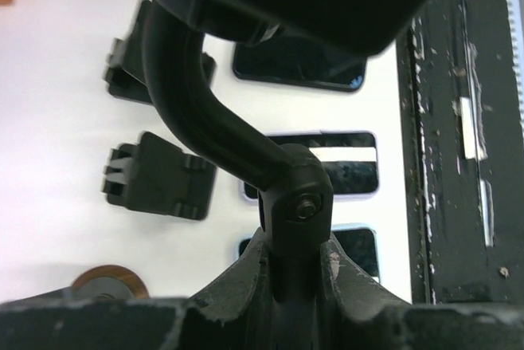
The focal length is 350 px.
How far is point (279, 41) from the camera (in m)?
0.39
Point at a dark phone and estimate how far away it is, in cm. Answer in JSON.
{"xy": [291, 60], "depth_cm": 39.1}
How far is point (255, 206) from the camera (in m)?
0.38
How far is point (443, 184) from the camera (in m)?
0.38
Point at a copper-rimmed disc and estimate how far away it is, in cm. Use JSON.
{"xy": [115, 272], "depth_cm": 37.1}
